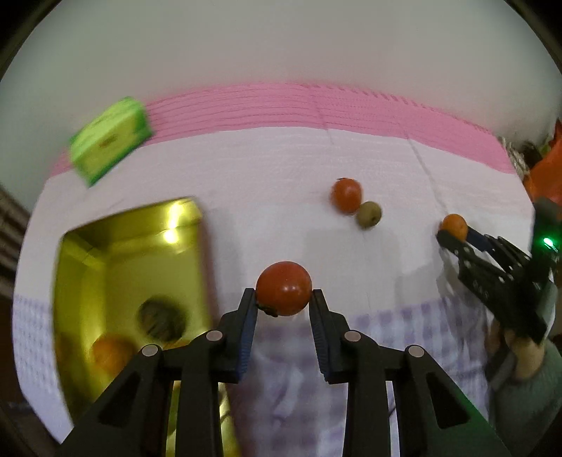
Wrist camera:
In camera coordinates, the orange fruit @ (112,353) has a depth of 5 inches.
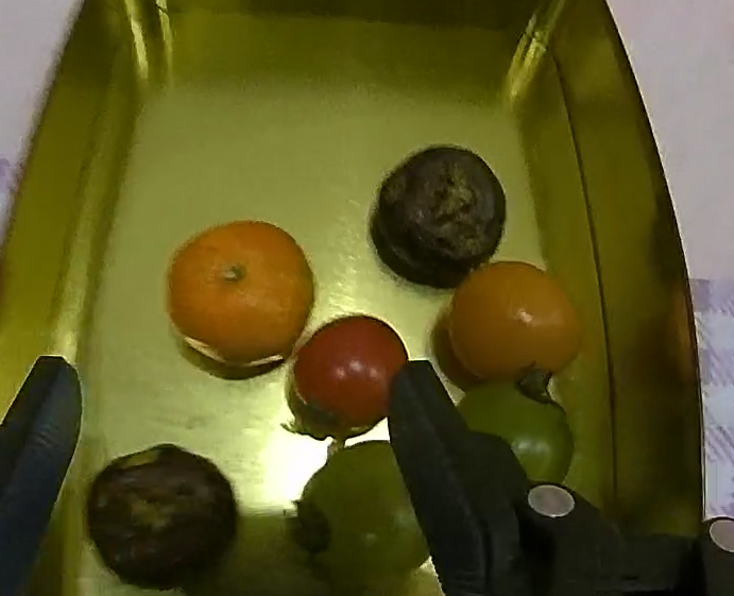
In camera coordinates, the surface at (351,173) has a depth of 8 inches.
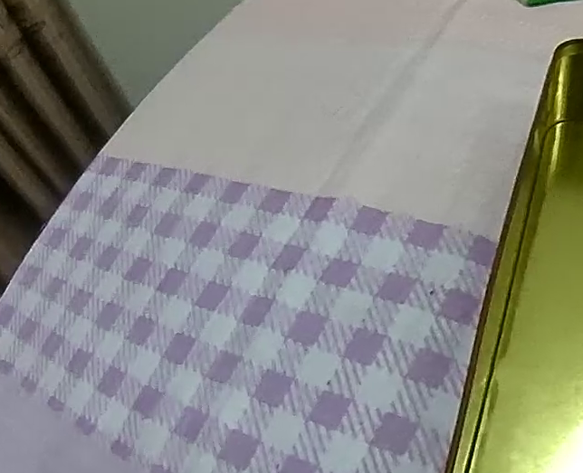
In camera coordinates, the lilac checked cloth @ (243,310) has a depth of 9 inches.
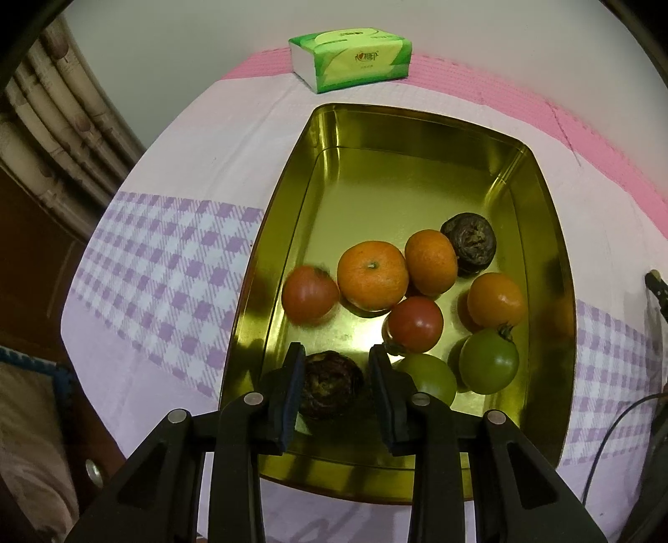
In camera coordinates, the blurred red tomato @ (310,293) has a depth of 5 inches.
